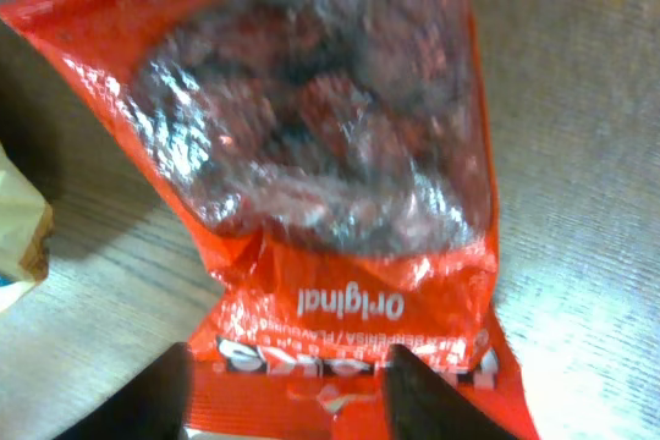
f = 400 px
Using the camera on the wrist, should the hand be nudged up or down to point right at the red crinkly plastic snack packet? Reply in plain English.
Up.

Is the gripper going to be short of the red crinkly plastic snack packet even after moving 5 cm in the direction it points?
no

